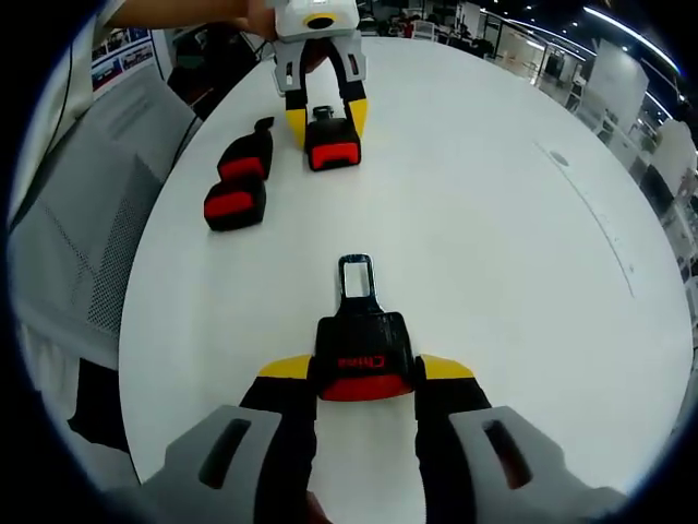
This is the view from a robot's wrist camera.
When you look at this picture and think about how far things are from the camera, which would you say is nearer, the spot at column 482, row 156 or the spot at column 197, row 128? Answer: the spot at column 482, row 156
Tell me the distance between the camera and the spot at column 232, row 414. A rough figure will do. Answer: 55 mm
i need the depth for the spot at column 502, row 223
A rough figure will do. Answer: 188 mm
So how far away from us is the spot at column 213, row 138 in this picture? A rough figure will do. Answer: 285 mm
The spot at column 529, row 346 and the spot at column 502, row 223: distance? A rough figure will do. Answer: 117 mm
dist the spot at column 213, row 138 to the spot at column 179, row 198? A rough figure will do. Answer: 146 mm
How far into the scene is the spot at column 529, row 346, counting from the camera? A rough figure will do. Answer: 128 mm
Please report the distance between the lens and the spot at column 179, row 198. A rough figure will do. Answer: 211 mm
